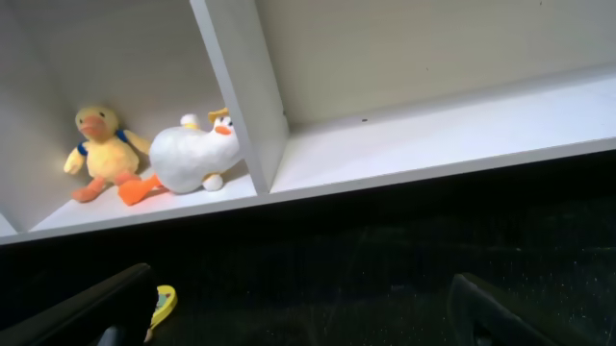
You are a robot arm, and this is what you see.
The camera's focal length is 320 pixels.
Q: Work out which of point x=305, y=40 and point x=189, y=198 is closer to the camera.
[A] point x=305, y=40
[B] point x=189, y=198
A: B
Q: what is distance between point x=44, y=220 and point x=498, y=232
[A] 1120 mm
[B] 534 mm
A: B
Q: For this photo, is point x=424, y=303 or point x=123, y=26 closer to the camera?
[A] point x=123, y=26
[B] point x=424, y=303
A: B
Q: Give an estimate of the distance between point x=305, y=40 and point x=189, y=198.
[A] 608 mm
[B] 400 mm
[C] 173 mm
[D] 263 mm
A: D
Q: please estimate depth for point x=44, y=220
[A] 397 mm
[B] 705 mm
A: A
